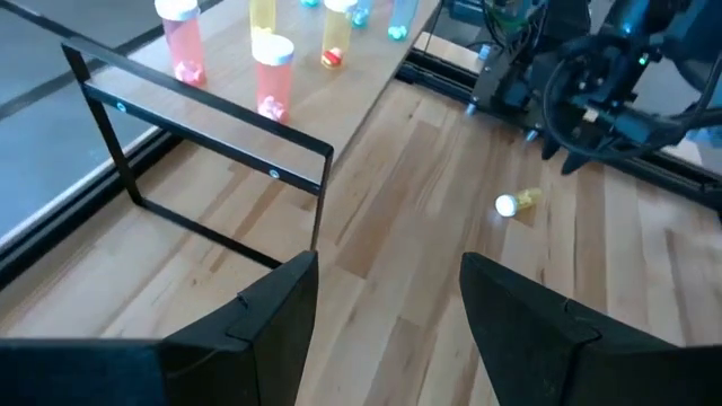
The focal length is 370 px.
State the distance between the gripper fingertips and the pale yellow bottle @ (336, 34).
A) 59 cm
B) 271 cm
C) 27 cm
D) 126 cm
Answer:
C)
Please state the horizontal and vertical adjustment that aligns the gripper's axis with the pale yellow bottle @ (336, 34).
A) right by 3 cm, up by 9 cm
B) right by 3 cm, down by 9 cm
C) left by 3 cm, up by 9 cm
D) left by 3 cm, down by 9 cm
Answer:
C)
